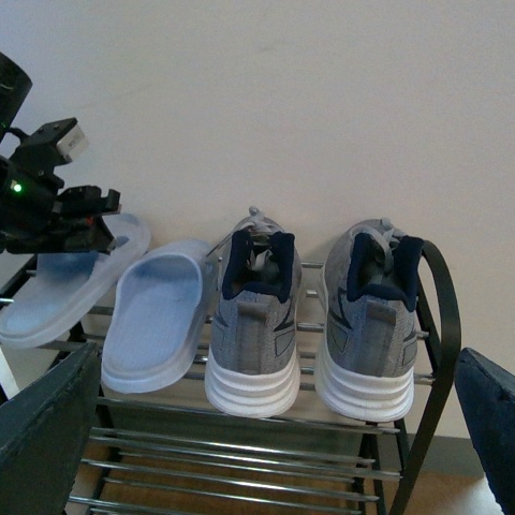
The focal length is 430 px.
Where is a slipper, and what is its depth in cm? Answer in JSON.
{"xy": [165, 290], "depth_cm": 51.8}
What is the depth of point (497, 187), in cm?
50.4
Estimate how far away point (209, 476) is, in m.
0.871
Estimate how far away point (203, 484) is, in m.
0.884
